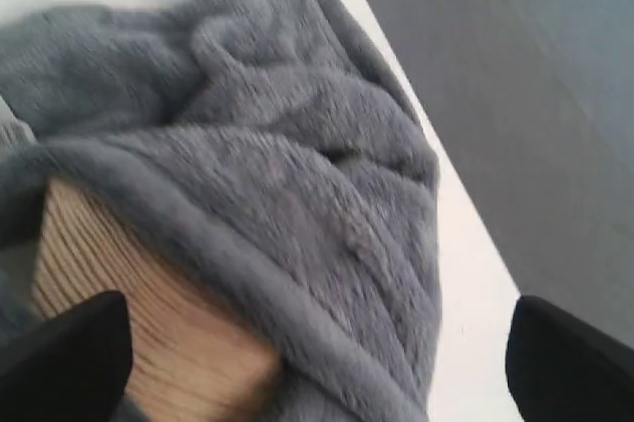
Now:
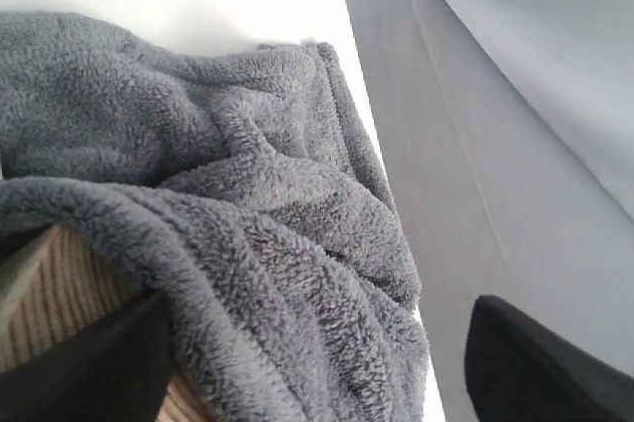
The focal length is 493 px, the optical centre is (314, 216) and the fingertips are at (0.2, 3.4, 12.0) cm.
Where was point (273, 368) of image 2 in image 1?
[253, 247]
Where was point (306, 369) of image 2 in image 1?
[286, 242]
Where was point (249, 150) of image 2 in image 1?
[221, 75]
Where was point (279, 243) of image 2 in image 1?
[245, 145]
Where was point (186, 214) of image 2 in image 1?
[153, 143]
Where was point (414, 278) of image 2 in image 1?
[428, 151]
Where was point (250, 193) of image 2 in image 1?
[237, 114]
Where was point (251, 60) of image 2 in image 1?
out of view
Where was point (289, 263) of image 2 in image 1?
[259, 160]
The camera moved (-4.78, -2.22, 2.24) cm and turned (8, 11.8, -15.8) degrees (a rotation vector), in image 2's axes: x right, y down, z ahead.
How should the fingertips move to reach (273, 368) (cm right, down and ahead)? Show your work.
Same point in image 1: (253, 247)
Lens distortion: small
Without the rotation = (253, 247) rotated by (-8, -11.8, 15.8) degrees = (128, 286)
Shift in x = 128 - 273 = -145 px
Pixels from centre = 128 - 314 = -186 px
Depth = (focal length · move right - pixels from centre · move ahead) / shift = (493 · (-4.78) - (-186) · 2.24) / (-145) = (-2356.54 - (-416.64)) / (-145) = -1939.9 / (-145) = 13.4 cm
Right of the camera = (x - centre x) · depth / focal length = (273 - 314) · 13.4 / 493 = -1.1 cm
Down from the camera = (y - centre y) · depth / focal length = (368 - 216) · 13.4 / 493 = 4.1 cm
From the fingertips = (right, down, depth) - fingertips = (-1.1, 4.1, 13.4) - (0.2, 3.4, 12.0) = (-1.3, 0.7, 1.4) cm
Between the fingers? maybe
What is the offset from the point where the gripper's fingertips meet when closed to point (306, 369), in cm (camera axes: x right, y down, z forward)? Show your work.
Same point in image 1: (286, 242)
Lens distortion: small
Without the rotation = (286, 242) rotated by (-8, -11.8, 15.8) degrees = (165, 290)
Shift in x = 165 - 306 = -141 px
Pixels from centre = 165 - 314 = -149 px
Depth = (focal length · move right - pixels from centre · move ahead) / shift = (493 · (-4.78) - (-149) · 2.24) / (-141) = (-2356.54 - (-333.76)) / (-141) = -2022.78 / (-141) = 14.3 cm
Right of the camera = (x - centre x) · depth / focal length = (306 - 314) · 14.3 / 493 = -0.2 cm
Down from the camera = (y - centre y) · depth / focal length = (369 - 216) · 14.3 / 493 = 4.4 cm
From the fingertips = (right, down, depth) - fingertips = (-0.2, 4.4, 14.3) - (0.2, 3.4, 12.0) = (-0.4, 1.0, 2.3) cm
Between the fingers? no
